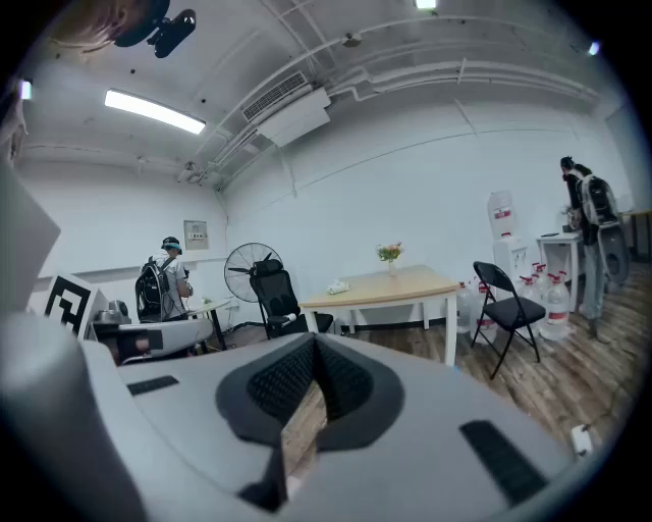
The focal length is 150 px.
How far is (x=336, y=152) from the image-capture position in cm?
184.2

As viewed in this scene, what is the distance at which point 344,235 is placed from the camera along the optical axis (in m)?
1.888

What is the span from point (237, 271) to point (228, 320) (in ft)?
5.237

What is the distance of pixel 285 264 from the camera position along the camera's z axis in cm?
232.6

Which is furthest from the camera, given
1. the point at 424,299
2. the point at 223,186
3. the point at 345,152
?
the point at 223,186

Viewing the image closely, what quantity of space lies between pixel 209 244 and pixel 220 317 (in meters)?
1.412

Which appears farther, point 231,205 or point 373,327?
point 231,205

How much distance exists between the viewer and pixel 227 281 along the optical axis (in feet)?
5.564

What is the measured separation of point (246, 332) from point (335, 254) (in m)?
2.174

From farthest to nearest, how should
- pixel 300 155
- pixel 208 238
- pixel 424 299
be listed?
1. pixel 208 238
2. pixel 300 155
3. pixel 424 299

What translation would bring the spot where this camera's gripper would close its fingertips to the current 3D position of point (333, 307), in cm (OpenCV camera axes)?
(9.8, 24.2, 84.3)

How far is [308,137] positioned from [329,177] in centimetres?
86.4

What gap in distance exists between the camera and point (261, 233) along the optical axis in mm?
2511

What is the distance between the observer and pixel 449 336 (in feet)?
2.197

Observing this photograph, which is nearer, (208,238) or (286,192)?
(286,192)

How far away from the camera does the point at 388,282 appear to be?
1.093 metres

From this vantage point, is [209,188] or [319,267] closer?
[319,267]

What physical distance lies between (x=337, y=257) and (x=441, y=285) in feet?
4.385

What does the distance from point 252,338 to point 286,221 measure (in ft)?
6.432

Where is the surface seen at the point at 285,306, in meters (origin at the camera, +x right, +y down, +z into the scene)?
(-0.361, 0.492, 1.606)

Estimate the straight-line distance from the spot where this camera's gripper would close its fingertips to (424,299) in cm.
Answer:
85.5

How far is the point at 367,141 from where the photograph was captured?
5.420 feet

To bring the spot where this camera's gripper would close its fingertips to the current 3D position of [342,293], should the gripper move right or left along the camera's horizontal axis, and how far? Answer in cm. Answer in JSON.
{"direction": "right", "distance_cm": 17.9}

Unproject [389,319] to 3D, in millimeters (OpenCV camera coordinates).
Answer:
(860, 718, 1718)

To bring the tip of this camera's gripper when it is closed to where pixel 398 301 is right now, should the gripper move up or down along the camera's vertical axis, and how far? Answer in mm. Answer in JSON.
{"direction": "down", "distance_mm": 170}

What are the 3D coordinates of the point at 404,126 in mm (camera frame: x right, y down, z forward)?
(1079, -1685, 1425)

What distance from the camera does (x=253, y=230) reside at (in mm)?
2593
